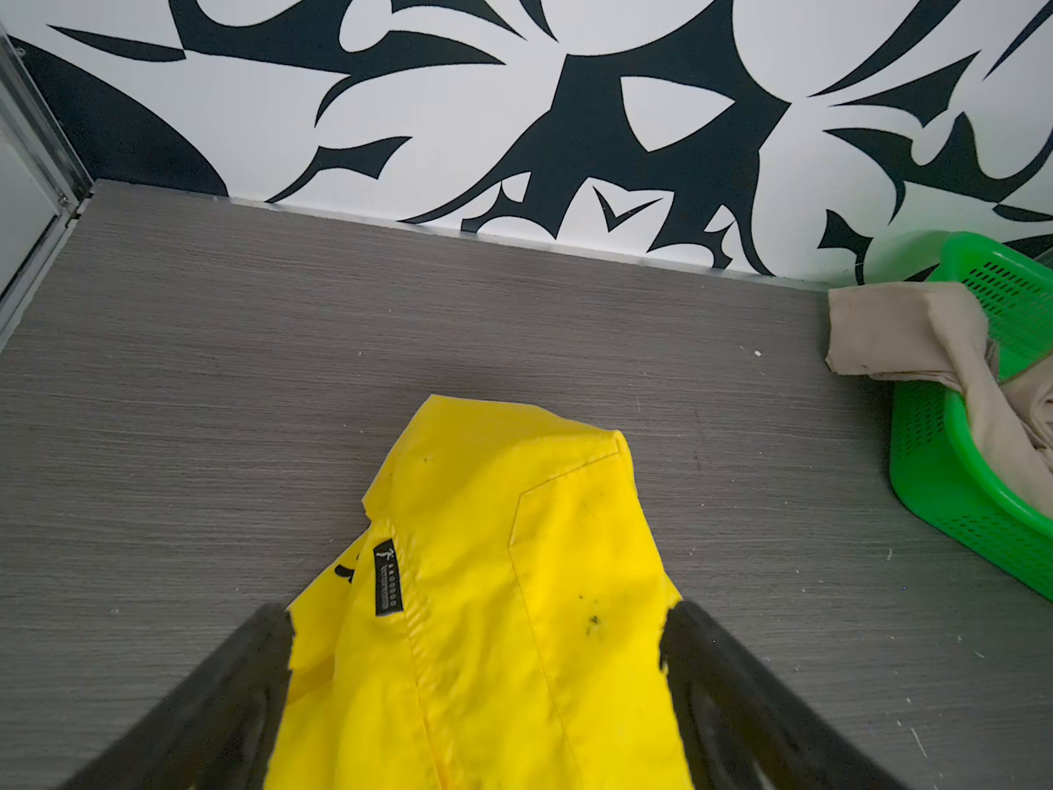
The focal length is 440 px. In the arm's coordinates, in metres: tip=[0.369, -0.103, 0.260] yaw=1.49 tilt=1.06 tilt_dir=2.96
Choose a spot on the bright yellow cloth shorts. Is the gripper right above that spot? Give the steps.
Bright yellow cloth shorts: pixel (511, 582)
Where the gripper would land: (415, 666)
Gap right in the picture ≈ 0.045 m
Gap up in the picture ≈ 0.034 m
Picture right, in the arm's axes = (cos(yaw), sin(yaw)) = (cos(1.49), sin(1.49)) = (0.081, 0.997)
Picture up, in the arm's axes = (-sin(yaw), cos(yaw)) = (-0.997, 0.081)
Move = gap right × picture right + gap up × picture up = 0.045 × (0.081, 0.997) + 0.034 × (-0.997, 0.081) = (-0.030, 0.048) m
Target = tip + move = (0.369, -0.103) + (-0.030, 0.048) = (0.339, -0.055) m
Length of the move = √((-0.030)² + 0.048²) = 0.057 m
Lined up (within 0.02 m)? 0.057 ≥ 0.02, so no
